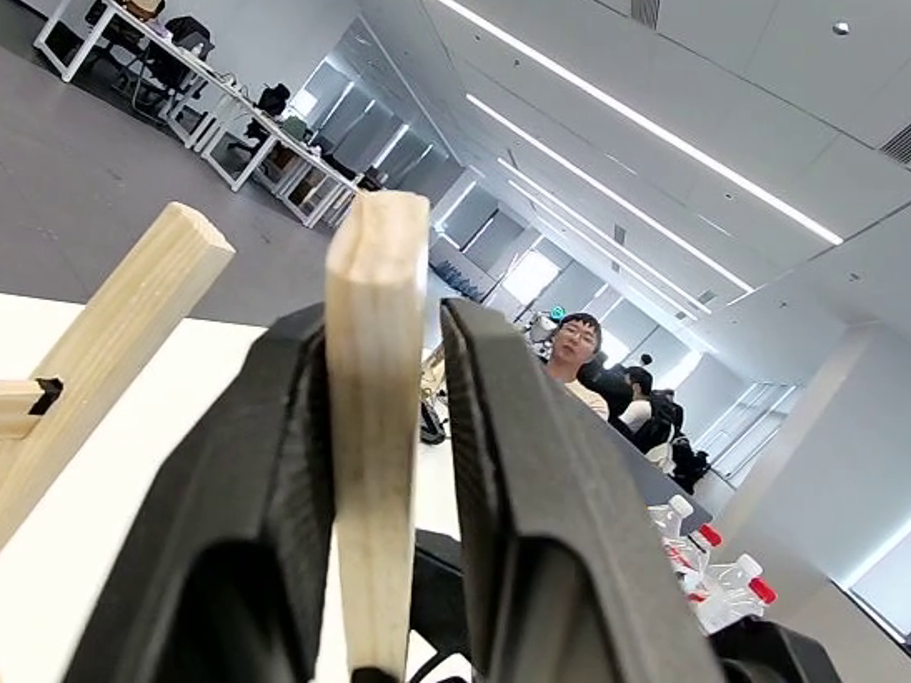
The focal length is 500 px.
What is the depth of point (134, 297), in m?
0.23
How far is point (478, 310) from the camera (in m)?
0.08
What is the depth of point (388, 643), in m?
0.11
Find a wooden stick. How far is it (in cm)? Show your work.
Location: (377, 254)
Endpoints: (333, 433), (416, 436)
Apparent size = √((416 − 333)² + (436 − 433)²) = 83 px
Real size ≈ 1.3 cm
Depth = focal length × real size ÷ apparent size = 500 × 1.3 ÷ 83 = 7.8 cm
